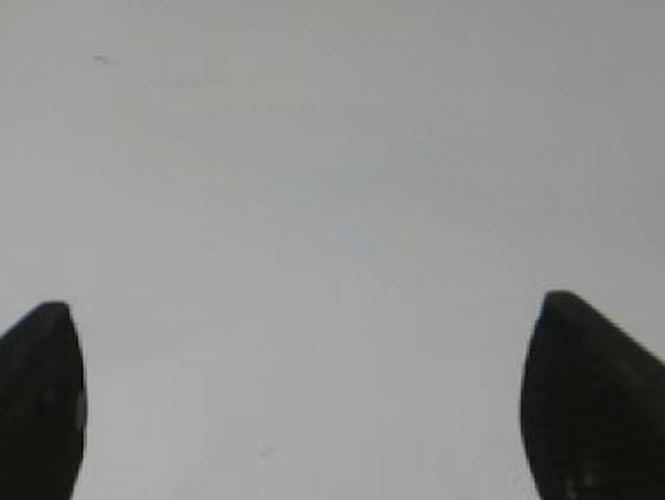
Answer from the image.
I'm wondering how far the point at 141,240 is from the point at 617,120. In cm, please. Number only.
24.4
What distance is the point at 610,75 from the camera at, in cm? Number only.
45.2
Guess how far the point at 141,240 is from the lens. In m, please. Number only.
0.377
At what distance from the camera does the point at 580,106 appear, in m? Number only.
0.438
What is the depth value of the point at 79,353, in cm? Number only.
11.8
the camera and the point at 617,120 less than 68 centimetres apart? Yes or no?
yes
